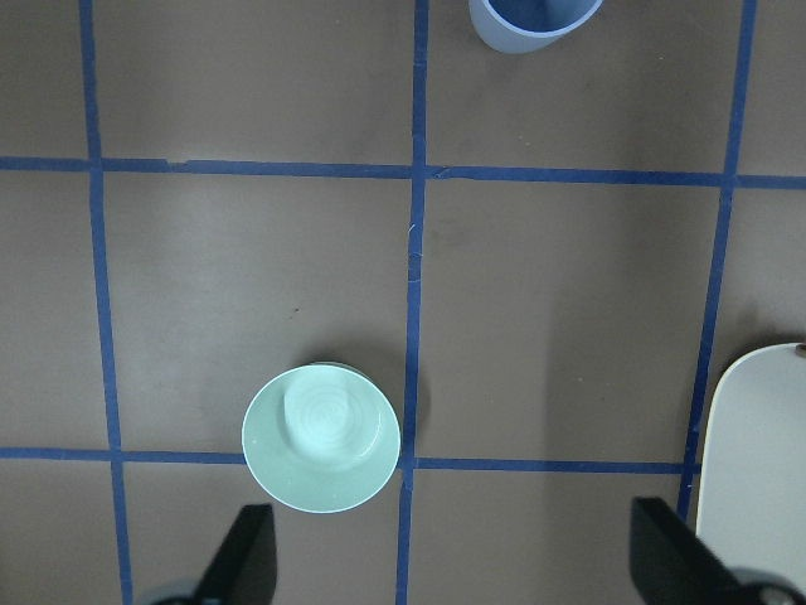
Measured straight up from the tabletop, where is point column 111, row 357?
0 mm
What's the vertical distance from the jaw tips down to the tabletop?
309 mm
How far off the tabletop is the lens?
454 mm
